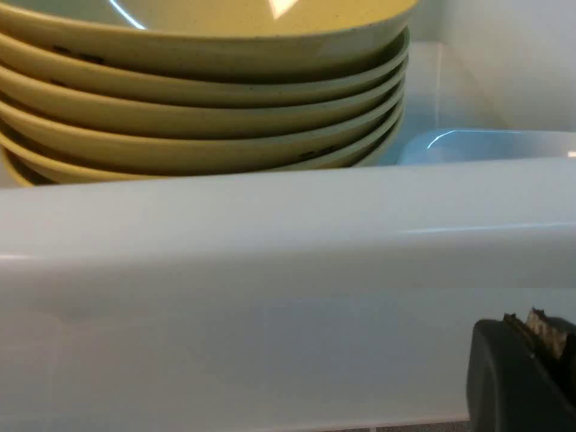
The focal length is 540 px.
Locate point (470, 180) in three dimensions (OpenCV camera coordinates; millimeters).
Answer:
(36, -7, 106)

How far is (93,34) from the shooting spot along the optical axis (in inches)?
7.33

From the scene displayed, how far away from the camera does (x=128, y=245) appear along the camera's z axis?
0.099 m

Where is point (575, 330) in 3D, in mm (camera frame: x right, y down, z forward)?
(56, 22, 104)

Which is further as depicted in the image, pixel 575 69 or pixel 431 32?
pixel 431 32

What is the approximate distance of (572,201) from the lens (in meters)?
0.102

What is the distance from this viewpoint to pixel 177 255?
98 millimetres

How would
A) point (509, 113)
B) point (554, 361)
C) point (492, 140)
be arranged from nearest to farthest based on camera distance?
point (554, 361)
point (492, 140)
point (509, 113)

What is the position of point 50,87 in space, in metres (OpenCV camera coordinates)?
(-0.085, -0.046, 0.201)

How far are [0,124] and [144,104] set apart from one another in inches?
2.57

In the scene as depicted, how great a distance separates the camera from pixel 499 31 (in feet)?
1.457

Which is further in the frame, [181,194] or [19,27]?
[19,27]

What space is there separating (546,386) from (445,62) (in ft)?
1.643

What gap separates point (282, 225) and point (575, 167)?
0.061m

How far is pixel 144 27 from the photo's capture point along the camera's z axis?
0.328 metres

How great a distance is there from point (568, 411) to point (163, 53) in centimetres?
16.1

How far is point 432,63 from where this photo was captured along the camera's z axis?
0.544 m

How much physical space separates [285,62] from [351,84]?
0.100ft

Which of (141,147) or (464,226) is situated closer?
(464,226)

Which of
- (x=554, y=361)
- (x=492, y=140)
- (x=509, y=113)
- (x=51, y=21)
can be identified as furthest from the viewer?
(x=509, y=113)

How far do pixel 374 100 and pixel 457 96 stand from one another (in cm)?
28.8

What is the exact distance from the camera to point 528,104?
1.296ft

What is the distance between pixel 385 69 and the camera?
225 mm
